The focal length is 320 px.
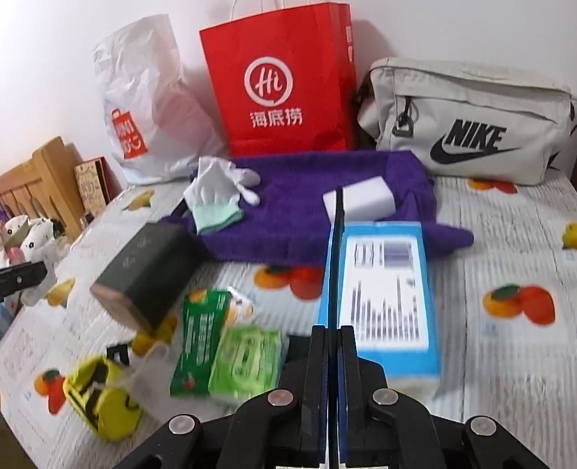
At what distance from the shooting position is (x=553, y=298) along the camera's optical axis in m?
0.236

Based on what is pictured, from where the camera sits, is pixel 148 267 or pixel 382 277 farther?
pixel 148 267

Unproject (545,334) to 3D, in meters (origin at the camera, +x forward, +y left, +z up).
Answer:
(0.211, -0.239, -0.092)

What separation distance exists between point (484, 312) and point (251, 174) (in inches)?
14.97

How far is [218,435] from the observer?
0.061m

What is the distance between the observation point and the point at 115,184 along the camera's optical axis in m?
0.928

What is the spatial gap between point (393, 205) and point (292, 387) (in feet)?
1.037

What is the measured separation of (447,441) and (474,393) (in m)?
0.200

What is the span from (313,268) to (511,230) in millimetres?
261

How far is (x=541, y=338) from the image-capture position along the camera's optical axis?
209 mm

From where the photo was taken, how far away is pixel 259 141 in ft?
1.814

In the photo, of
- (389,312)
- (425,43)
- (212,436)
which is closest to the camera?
(212,436)

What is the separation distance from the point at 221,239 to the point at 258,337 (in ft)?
0.462

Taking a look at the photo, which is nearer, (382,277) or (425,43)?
(382,277)

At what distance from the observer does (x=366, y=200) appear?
1.187 feet

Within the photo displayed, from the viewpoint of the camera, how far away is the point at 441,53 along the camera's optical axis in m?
0.450

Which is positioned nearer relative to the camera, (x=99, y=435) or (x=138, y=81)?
(x=99, y=435)

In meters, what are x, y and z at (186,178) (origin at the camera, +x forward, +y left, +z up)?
(0.605, 0.207, 0.114)

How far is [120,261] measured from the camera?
0.329 metres

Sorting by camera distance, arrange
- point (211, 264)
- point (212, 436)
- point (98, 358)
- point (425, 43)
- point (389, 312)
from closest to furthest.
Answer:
point (212, 436)
point (389, 312)
point (98, 358)
point (211, 264)
point (425, 43)

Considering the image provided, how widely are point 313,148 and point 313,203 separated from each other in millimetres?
130

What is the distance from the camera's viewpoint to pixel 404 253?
0.843 feet

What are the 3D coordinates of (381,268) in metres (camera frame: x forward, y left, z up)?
(0.250, -0.076, -0.028)
